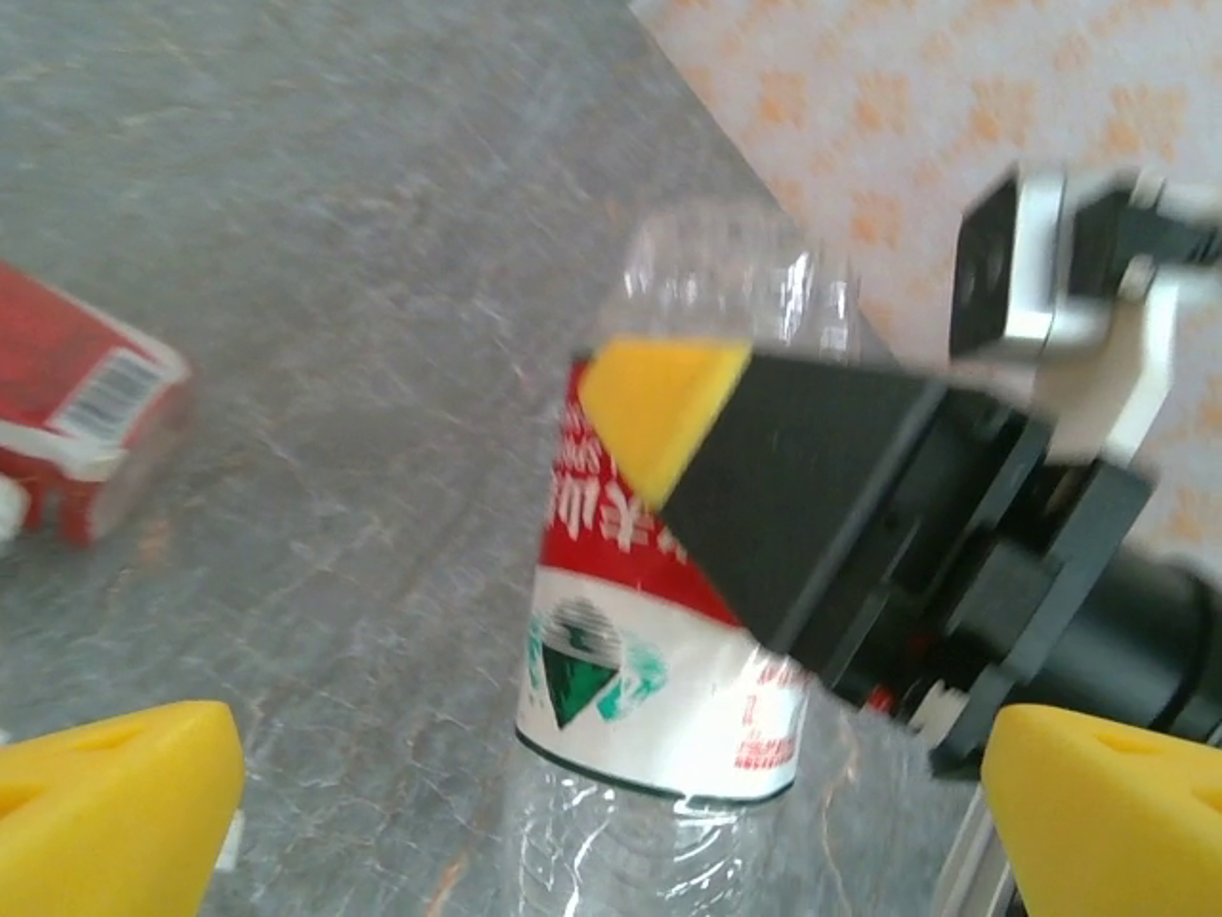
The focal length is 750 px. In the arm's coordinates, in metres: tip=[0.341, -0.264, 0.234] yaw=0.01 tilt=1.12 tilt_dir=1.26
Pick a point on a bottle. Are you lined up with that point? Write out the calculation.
Bottle: at (659, 648)
Where the gripper would land if lowered vertically: (262, 862)
Gap right in the picture ≈ 0.039 m
Gap up in the picture ≈ 0.032 m
Picture right, in the arm's axes = (cos(yaw), sin(yaw)) = (cos(0.01), sin(0.01)) = (1.000, 0.010)
Picture up, in the arm's axes = (-sin(yaw), cos(yaw)) = (-0.010, 1.000)
Move = gap right * picture right + gap up * picture up = 0.039 * (1.000, 0.010) + 0.032 * (-0.010, 1.000) = (0.039, 0.032) m
New position = tip + move = (0.341, -0.264) + (0.039, 0.032) = (0.380, -0.232) m
Length of the move = sqrt(0.039^2 + 0.032^2) = 0.050 m
Lined up (within 0.02 m)? 0.050 >= 0.02, so no
